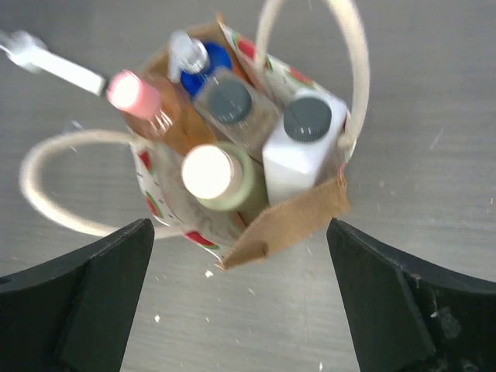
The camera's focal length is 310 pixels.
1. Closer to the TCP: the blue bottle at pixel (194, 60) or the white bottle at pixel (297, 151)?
The white bottle.
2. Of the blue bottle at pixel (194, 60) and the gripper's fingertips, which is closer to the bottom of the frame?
The gripper's fingertips.
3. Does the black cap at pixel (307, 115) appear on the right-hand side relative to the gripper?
Yes.
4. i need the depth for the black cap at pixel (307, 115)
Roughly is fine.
23 centimetres.
